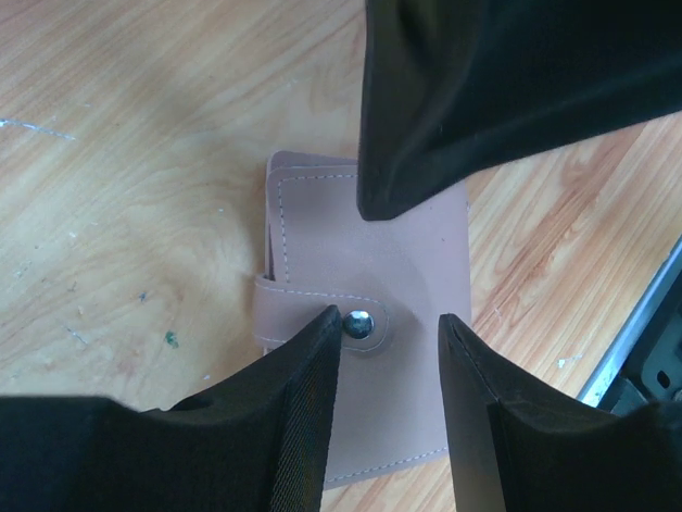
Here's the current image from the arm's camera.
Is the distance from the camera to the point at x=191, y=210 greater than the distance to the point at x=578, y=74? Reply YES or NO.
YES
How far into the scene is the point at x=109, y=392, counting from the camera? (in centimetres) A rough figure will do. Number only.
15
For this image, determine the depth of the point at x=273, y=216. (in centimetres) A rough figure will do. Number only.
15
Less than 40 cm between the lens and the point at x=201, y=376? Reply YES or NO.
YES
